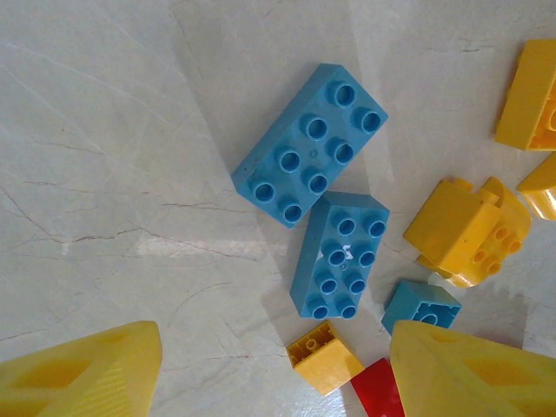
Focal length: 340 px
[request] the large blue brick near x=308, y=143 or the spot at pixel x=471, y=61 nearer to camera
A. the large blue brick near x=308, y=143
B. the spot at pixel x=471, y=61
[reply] A.
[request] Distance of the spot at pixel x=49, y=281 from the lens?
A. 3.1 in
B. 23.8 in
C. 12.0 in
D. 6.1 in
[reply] D.
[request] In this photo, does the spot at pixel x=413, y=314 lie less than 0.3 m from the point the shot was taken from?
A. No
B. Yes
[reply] B.
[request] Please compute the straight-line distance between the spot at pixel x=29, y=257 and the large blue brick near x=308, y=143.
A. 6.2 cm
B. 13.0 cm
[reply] B.
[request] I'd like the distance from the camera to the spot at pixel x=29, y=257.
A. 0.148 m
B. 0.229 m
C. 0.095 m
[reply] A.
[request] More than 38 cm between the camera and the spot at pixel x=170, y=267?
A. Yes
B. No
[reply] B.
